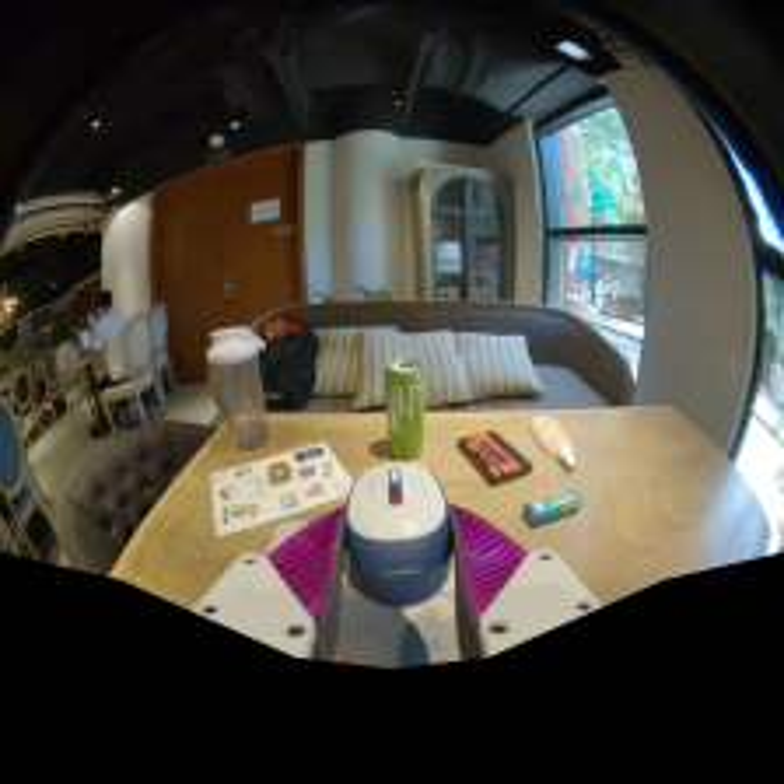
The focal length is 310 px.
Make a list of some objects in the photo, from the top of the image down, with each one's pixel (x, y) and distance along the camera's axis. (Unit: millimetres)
glass door cabinet: [463, 229], 2356 mm
white chair: [159, 320], 2363 mm
white chair: [138, 337], 1837 mm
striped pillow: [337, 348], 1435 mm
black backpack: [288, 358], 1345 mm
clear plastic shaker bottle: [232, 362], 453 mm
striped pillow: [495, 365], 1260 mm
gray sofa: [579, 369], 1294 mm
striped pillow: [446, 379], 1218 mm
green can: [404, 383], 446 mm
black and red case: [491, 456], 466 mm
white sticker sheet: [295, 481], 446 mm
teal battery: [540, 512], 338 mm

